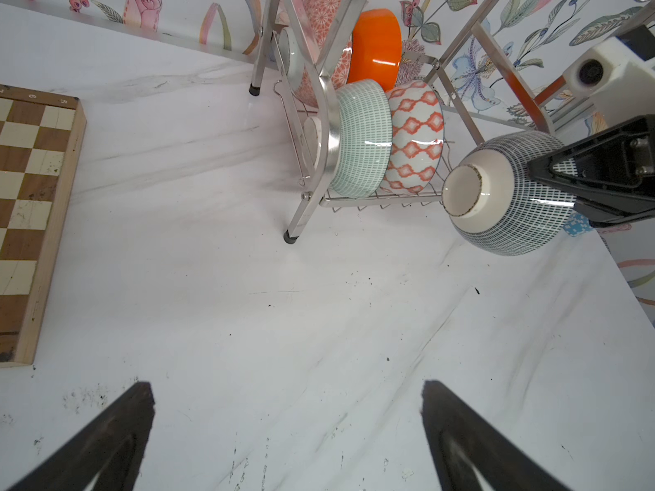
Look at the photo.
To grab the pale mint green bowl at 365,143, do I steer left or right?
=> Right
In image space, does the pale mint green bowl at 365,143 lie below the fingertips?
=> No
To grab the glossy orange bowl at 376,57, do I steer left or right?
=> Right
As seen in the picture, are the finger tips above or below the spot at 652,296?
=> Below
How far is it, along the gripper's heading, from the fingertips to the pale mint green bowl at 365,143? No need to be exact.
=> 19 cm
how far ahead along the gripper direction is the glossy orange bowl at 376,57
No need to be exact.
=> 30 cm
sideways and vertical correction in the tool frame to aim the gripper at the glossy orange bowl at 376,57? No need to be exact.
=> 10 cm to the right and 12 cm up
